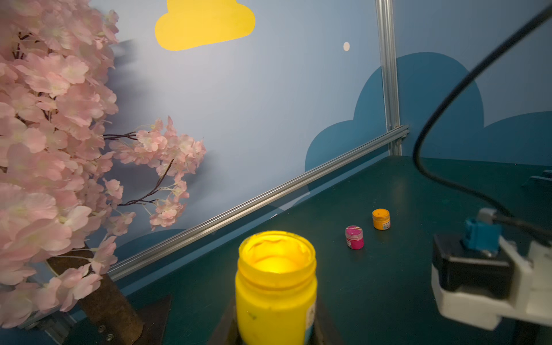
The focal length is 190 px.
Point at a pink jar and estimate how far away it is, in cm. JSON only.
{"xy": [354, 237], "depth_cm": 38.0}
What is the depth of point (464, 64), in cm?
50.8
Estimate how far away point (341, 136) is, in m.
0.684
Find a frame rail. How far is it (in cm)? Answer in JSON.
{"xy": [239, 209], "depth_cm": 56.1}
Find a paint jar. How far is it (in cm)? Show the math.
Location: (276, 286)
Endpoints: (235, 287), (316, 287)
Size in pixels = 316 - 235 = 81 px
Actual size ~ 2.8 cm
Distance from the camera = focal length * actual size / size in pixels = 190 * 2.8 / 81 = 6.6 cm
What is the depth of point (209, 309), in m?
0.368
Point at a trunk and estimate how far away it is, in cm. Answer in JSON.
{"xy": [110, 302], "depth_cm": 32.4}
